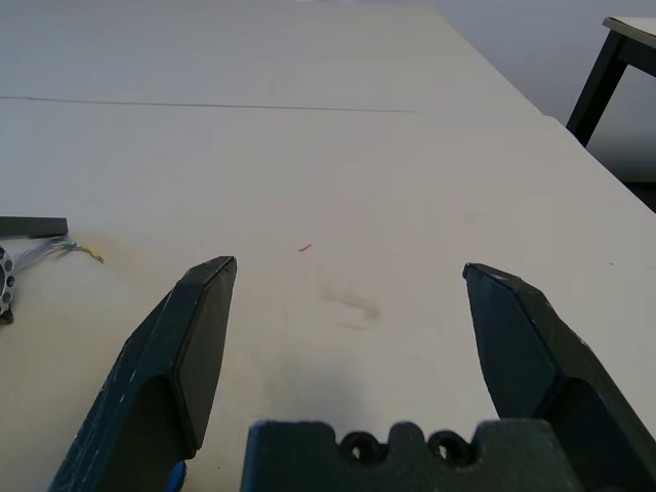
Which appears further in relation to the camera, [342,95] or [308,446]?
[342,95]

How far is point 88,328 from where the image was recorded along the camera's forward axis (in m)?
0.20

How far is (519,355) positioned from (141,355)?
8.1 cm

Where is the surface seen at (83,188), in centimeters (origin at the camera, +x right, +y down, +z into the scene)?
(-16.7, -4.0, 27.9)

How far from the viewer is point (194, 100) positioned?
39.0 cm

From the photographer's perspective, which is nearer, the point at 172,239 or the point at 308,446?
the point at 308,446

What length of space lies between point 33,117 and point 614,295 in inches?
18.42

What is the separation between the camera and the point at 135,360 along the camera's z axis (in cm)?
7.3

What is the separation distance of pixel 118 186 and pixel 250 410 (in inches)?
7.71

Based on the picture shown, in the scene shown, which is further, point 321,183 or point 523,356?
point 321,183

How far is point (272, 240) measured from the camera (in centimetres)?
24.2

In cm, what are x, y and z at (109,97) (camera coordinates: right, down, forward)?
(-20.9, -14.5, 39.2)

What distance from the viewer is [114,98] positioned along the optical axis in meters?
0.39

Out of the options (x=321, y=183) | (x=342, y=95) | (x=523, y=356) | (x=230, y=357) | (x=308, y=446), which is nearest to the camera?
(x=308, y=446)

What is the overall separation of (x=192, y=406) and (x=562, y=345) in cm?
7.7

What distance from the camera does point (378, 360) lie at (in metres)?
0.18

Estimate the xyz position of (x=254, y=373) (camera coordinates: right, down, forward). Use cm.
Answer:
(-3.0, 5.6, 17.8)

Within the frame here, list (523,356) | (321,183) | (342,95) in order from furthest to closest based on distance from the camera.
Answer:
(342,95) > (321,183) > (523,356)

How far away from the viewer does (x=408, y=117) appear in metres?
0.37

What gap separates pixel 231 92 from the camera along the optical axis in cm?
40.4

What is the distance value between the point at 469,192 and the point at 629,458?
0.761ft

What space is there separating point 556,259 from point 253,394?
0.18 metres

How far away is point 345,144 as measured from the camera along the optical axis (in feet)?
1.08
